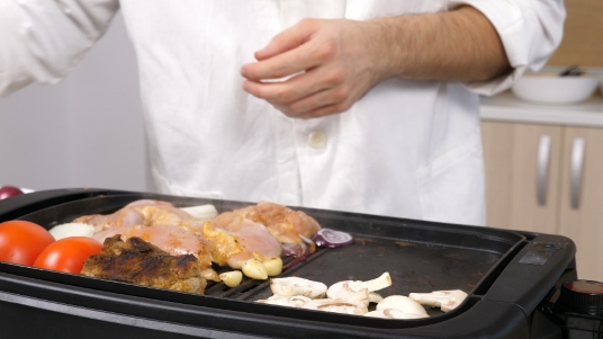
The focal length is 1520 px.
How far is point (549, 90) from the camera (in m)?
2.620
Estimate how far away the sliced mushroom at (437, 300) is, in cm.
121.2
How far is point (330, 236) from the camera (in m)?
1.348
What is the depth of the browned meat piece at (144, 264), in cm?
122.9
